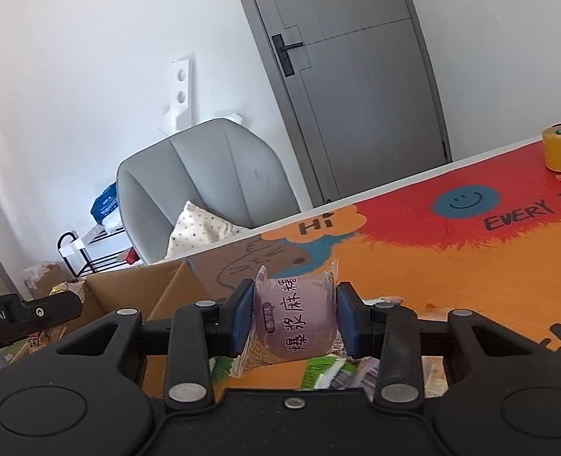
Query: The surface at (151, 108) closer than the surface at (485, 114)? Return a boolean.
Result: false
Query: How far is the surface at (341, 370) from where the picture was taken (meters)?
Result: 0.25
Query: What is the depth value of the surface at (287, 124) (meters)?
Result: 1.89
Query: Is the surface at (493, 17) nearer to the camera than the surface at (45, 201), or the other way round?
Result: surface at (493, 17)
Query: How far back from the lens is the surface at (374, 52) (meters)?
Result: 1.71
